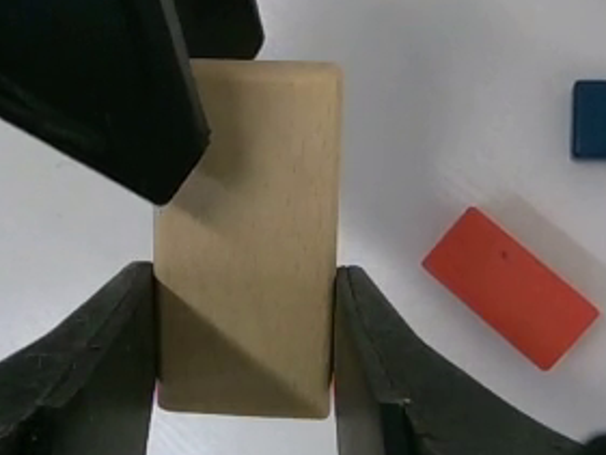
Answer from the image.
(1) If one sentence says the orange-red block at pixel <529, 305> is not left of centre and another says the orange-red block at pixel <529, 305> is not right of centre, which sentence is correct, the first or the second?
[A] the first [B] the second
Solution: [A] the first
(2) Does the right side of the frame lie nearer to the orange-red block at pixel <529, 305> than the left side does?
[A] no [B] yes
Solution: [B] yes
